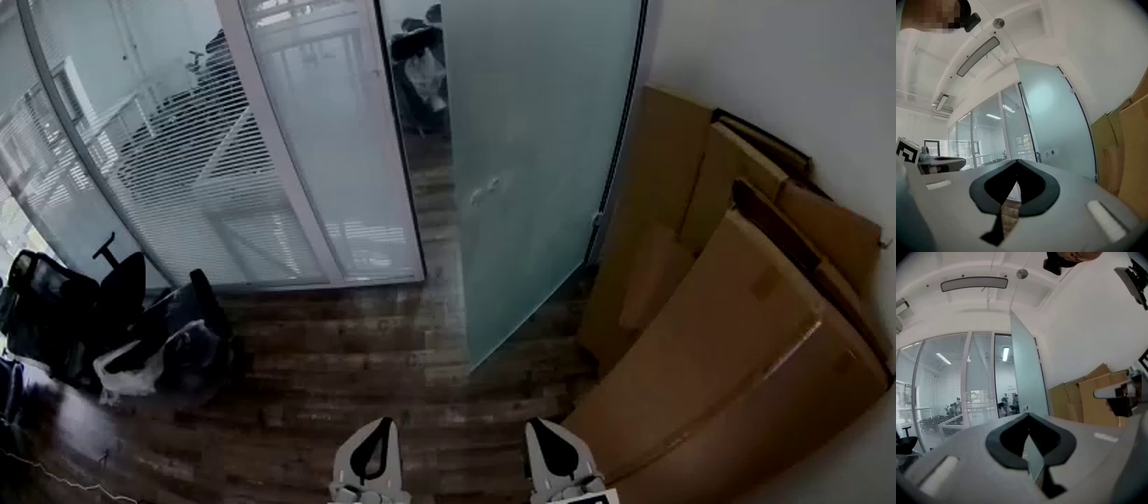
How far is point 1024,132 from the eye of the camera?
1.17m

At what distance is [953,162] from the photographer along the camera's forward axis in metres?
0.16

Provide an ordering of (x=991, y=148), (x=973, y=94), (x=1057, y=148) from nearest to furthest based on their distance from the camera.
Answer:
(x=1057, y=148), (x=991, y=148), (x=973, y=94)

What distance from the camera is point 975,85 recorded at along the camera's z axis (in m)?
1.95

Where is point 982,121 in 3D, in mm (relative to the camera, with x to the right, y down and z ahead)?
(-898, -93, 1572)

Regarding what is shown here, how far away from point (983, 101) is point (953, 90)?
2.16 meters

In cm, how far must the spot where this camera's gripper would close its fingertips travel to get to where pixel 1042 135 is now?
51.9

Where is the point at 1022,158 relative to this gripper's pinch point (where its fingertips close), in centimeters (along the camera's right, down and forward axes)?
(2.6, 46.8, 103.0)

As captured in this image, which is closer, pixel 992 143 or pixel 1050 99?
pixel 1050 99

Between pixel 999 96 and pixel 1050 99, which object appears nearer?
pixel 1050 99

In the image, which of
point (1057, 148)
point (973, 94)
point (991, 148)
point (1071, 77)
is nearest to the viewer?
point (1057, 148)

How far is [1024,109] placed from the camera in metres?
1.22

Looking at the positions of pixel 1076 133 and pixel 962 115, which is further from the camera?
pixel 962 115

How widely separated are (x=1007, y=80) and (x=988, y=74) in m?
0.86

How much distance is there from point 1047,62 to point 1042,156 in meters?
1.60

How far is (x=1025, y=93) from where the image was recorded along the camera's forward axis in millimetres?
659

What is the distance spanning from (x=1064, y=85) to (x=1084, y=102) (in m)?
0.38

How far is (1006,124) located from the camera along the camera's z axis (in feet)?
4.36

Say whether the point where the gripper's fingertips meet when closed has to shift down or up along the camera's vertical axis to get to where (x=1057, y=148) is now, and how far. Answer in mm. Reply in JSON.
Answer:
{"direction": "down", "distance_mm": 153}

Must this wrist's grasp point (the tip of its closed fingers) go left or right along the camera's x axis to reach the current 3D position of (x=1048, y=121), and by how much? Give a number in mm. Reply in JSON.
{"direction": "right", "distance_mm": 251}

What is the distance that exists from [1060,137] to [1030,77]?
28.38 inches

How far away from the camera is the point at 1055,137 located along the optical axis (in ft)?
2.08

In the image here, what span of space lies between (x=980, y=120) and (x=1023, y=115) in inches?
42.13

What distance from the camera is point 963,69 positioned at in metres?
1.03

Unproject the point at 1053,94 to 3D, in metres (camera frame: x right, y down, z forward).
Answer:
(0.373, -0.362, 0.790)

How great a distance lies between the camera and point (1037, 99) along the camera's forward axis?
2.231ft

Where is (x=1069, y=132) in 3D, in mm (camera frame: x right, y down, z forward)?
(514, 73, 720)
